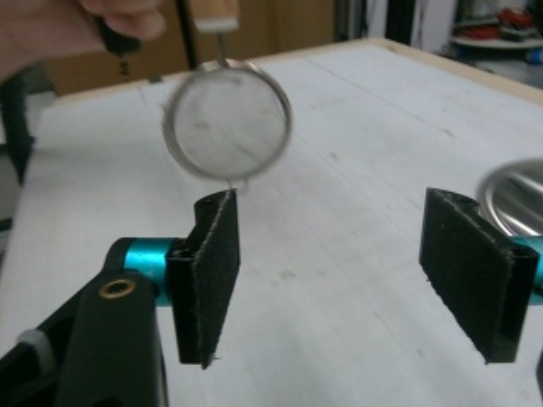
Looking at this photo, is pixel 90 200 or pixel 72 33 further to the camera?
pixel 90 200

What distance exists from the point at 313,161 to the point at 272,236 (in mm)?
102

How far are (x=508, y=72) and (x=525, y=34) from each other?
38.0cm

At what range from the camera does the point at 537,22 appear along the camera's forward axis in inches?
98.90

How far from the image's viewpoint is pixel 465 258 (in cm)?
8.2

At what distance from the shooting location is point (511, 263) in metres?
0.066

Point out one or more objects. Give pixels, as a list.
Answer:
- sieve (226, 119)

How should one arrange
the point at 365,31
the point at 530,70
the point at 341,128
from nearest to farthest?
1. the point at 341,128
2. the point at 365,31
3. the point at 530,70

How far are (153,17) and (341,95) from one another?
252mm

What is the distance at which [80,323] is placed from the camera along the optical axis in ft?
0.193

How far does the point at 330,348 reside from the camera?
7.12 inches

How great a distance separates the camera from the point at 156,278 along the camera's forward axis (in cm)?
7.5

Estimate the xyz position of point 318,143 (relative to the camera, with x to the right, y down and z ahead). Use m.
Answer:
(0.046, -0.058, 0.354)

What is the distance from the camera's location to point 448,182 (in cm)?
28.2

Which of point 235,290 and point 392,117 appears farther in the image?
point 392,117

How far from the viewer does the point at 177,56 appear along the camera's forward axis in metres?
1.669

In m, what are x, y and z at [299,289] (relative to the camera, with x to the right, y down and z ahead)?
(0.017, 0.050, 0.213)

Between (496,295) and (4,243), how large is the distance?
1747 mm
